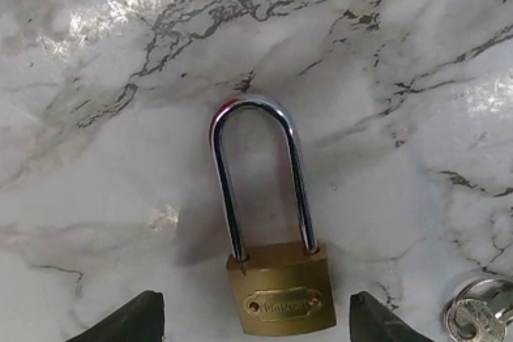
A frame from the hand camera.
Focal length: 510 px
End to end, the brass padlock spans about 7.2 centimeters.
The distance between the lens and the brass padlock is 15.0 centimeters.
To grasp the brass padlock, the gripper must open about 2.4 centimeters.
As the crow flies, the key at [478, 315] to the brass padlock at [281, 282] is 6.4 centimeters.
